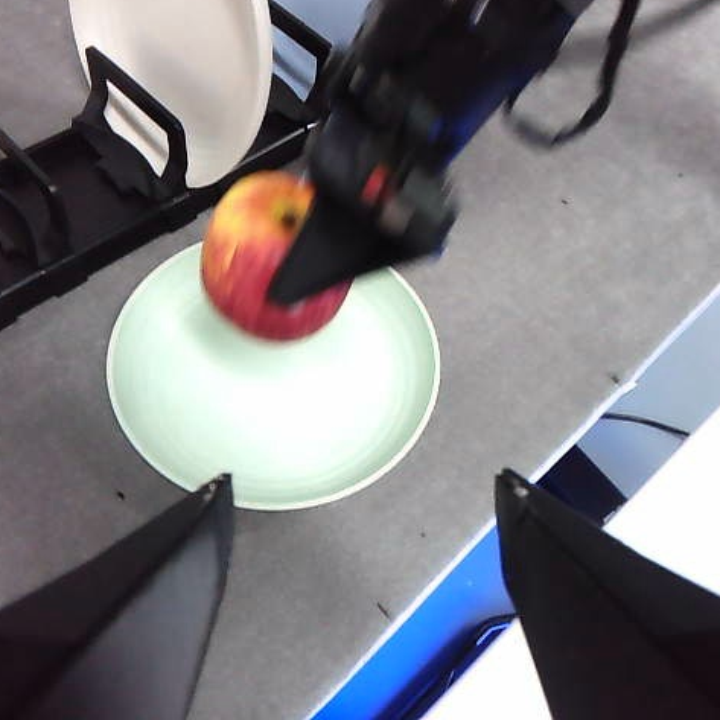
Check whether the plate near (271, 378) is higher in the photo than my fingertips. yes
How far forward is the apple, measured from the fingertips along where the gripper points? 17.5 centimetres
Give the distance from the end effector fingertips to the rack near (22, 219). 41.4 centimetres
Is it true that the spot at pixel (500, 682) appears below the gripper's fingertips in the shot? yes
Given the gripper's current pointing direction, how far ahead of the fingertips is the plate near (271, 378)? 29.0 centimetres
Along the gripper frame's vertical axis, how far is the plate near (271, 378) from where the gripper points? down by 9.5 centimetres
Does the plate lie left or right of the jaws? left
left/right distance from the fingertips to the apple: left by 4.2 centimetres
